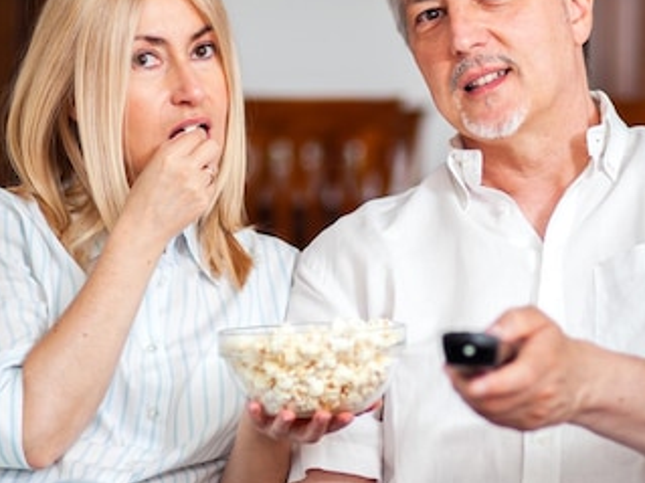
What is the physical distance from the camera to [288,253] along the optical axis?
214 cm

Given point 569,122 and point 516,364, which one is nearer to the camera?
point 516,364

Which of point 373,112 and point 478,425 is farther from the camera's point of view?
point 373,112

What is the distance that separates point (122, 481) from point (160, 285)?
0.77 feet

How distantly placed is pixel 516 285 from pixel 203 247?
37cm

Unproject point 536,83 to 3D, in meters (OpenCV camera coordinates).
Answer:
(0.24, -0.17, 1.97)

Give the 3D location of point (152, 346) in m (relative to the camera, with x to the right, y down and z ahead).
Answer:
(-0.19, 0.12, 1.97)

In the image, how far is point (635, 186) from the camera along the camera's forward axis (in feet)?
6.36

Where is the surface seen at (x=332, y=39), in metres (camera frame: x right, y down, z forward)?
(0.03, -0.56, 5.03)

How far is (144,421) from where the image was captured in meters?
1.93

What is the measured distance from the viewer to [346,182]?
3482mm

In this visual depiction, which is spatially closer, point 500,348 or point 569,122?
point 500,348

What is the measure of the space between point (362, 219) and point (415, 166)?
2.02 metres

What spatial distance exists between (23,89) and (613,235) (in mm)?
695

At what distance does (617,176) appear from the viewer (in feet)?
6.42

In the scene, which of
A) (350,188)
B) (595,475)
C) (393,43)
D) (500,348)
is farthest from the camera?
(393,43)

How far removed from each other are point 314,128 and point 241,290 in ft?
4.88

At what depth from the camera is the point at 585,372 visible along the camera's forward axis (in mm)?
1524

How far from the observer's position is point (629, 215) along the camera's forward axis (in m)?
1.92

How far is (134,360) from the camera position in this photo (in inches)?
76.6

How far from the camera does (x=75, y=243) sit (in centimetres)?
199

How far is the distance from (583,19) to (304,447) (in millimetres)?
611

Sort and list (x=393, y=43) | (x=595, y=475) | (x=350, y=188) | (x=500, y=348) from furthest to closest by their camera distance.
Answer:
(x=393, y=43)
(x=350, y=188)
(x=595, y=475)
(x=500, y=348)
